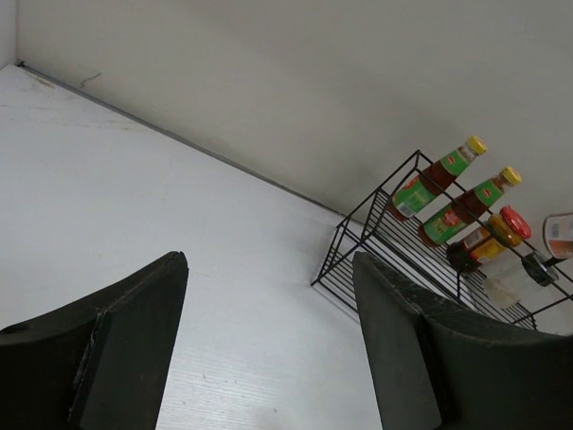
Give me the difference in range between the spot at [200, 51] and the spot at [116, 352], the first being farther. (Unit: cm)
53.3 centimeters
Looking at this photo, what's the depth of the dark cap at [538, 269] in cm?
63.4 centimeters
What is the Euclidean distance between the red-lidded jar at [494, 238] and the spot at [323, 415] in cm?
40.7 centimeters
Guess how far the spot at [309, 266] is from the lens. (Unit: cm)
69.3 centimeters
How far away from the viewer does the red-lidded jar at [494, 238] sit in cm?
63.3 centimeters
Roughly how far is the dark cap at [538, 269] from the spot at [309, 266] in the actual scene in cm?
39.6 centimeters
